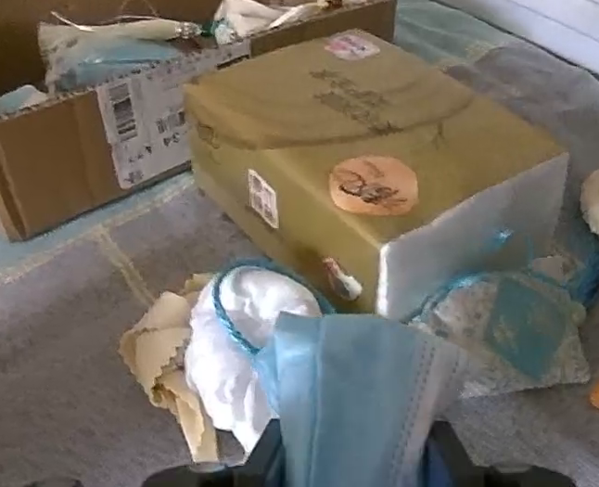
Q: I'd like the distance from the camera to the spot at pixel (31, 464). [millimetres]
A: 222
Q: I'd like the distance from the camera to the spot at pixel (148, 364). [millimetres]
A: 226
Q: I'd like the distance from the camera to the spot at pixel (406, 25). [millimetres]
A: 447
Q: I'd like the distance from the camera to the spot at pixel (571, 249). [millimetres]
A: 289
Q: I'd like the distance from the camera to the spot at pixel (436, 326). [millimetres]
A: 223
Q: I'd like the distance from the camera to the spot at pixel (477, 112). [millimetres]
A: 263
